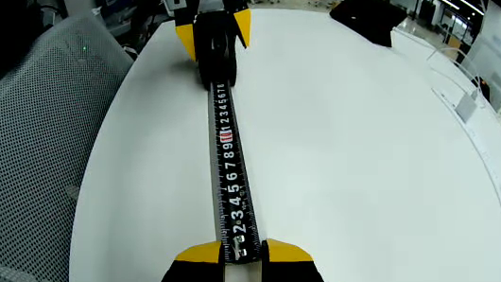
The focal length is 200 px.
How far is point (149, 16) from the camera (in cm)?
82.9
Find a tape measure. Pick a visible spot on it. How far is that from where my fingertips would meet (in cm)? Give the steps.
Where the fingertips would meet: pixel (249, 234), depth ≈ 12.5 cm
Tape measure: pixel (240, 240), depth ≈ 11.3 cm
Forward = object depth - fingertip depth = 11.3 - 12.5 = -1.2 cm
Right of the fingertips ≈ -0.6 cm
Down from the fingertips ≈ -0.1 cm
Total distance = sqrt(forward^2 + right^2 + down^2) = sqrt((-1.2)^2 + (-0.6)^2 + (-0.1)^2) = 1.3 cm
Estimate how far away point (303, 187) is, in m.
0.152
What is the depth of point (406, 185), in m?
0.145
